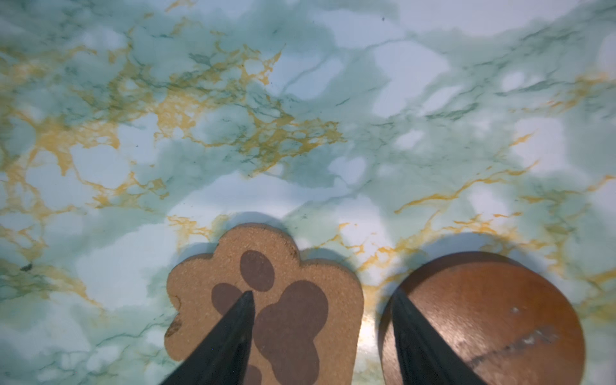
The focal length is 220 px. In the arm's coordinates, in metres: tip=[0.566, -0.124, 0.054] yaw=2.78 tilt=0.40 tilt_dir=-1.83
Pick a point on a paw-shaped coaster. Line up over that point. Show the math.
Paw-shaped coaster: at (309, 297)
Going straight down, the gripper lands at: (321, 267)
Gap right in the image: about -0.007 m
Gap up in the image: about -0.018 m
Image right, in the arm's axes = (cos(yaw), sin(yaw)) = (cos(2.78), sin(2.78)) = (-0.935, 0.354)
Image up, in the arm's axes = (-sin(yaw), cos(yaw)) = (-0.354, -0.935)
Move = gap right * image right + gap up * image up = -0.007 * (-0.935, 0.354) + (-0.018) * (-0.354, -0.935) = (0.013, 0.014) m
Target = tip + move = (0.566, -0.124) + (0.013, 0.014) = (0.579, -0.110) m
Distance to move = sqrt(0.013^2 + 0.014^2) = 0.019 m
Lined up before moving (within 0.02 m)? 0.019 < 0.02, so yes
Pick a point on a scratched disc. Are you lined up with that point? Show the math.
Scratched disc: at (505, 320)
Going straight down, the gripper lands at: (321, 267)
Gap right in the image: about 0.100 m
Gap up in the image: about -0.023 m
Image right, in the arm's axes = (cos(yaw), sin(yaw)) = (cos(2.78), sin(2.78)) = (-0.935, 0.354)
Image up, in the arm's axes = (-sin(yaw), cos(yaw)) = (-0.354, -0.935)
Move = gap right * image right + gap up * image up = 0.100 * (-0.935, 0.354) + (-0.023) * (-0.354, -0.935) = (-0.085, 0.057) m
Target = tip + move = (0.566, -0.124) + (-0.085, 0.057) = (0.481, -0.067) m
Distance to move = sqrt((-0.085)^2 + 0.057^2) = 0.102 m
Lined up (within 0.02 m)? 0.102 >= 0.02, so no
